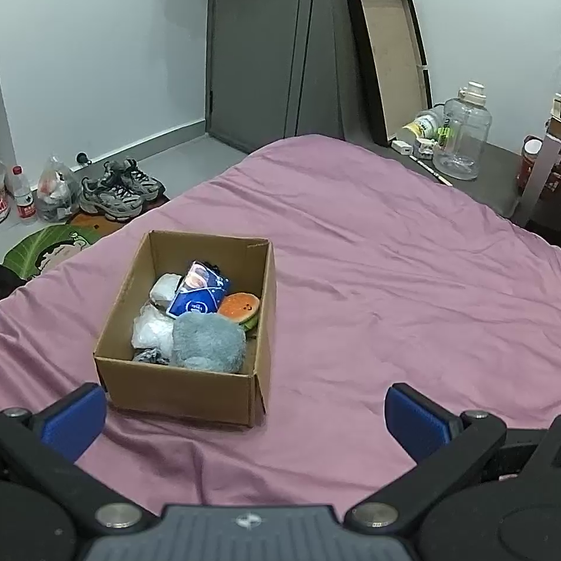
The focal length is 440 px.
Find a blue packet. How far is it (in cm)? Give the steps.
Pixel: (200, 292)
Edges: (179, 285), (218, 307)
Span in the image = √((218 - 179)² + (307 - 285)²) = 45 px
Physical span ≈ 5.2 cm
Depth = focal length · physical span / span in the image = 440 · 5.2 / 45 = 50.8 cm
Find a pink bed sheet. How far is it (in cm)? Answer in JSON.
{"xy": [403, 279], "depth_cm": 59.6}
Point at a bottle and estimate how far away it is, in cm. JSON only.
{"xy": [21, 189], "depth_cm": 133.4}
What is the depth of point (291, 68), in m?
1.48
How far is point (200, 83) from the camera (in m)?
1.77
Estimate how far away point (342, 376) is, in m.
0.47
